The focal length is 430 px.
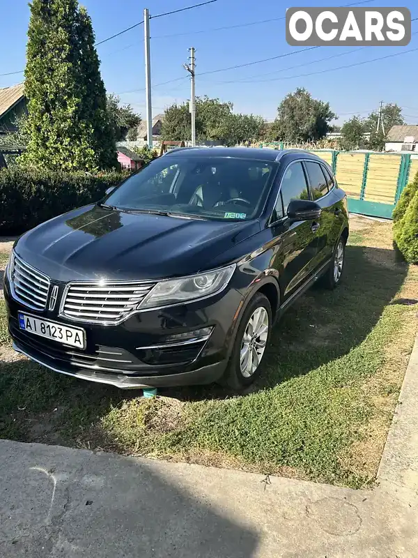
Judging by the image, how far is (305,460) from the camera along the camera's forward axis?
2494 millimetres

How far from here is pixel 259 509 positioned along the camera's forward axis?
84.7 inches

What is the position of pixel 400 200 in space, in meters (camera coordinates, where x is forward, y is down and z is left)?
(7.77, -1.42, -3.46)

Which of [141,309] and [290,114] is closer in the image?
[141,309]

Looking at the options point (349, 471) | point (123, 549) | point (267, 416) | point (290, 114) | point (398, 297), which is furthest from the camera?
point (290, 114)

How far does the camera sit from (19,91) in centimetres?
2486

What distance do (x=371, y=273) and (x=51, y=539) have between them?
5788 millimetres

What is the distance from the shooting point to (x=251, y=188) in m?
3.66

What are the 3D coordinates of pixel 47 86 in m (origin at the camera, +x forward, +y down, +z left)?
(9.76, -4.38, 3.68)

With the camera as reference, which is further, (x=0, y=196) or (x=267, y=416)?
(x=0, y=196)

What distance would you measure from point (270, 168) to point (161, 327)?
2004 millimetres

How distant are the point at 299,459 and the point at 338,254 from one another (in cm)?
370

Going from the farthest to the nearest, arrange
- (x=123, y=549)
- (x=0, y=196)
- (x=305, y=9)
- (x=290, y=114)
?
(x=290, y=114), (x=305, y=9), (x=0, y=196), (x=123, y=549)

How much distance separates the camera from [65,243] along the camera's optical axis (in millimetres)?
2920

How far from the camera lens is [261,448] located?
2.58 m

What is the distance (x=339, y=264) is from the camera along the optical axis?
19.1 ft

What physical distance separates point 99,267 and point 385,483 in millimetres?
2028

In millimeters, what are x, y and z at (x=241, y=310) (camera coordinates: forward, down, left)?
(2832, 205, -214)

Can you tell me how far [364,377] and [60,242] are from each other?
2.54m

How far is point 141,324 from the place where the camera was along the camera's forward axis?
2.50 metres

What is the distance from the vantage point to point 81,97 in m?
9.88

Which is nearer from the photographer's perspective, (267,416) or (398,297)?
(267,416)

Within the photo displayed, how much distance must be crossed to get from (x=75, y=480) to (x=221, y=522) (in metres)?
0.82
